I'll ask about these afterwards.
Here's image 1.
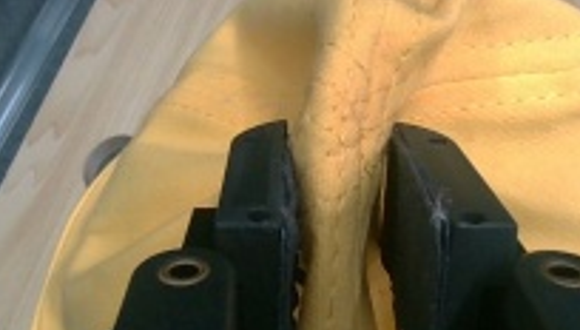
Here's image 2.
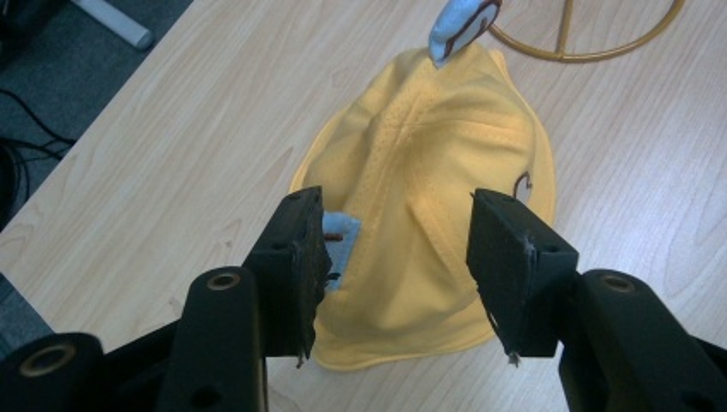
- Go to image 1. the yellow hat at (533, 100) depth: 0.135 meters
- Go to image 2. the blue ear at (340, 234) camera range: 0.156 meters
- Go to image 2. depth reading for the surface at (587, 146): 0.262 meters
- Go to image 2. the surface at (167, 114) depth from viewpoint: 0.346 meters
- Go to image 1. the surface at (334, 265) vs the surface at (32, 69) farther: the surface at (32, 69)
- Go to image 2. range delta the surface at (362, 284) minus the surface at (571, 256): 0.100 meters
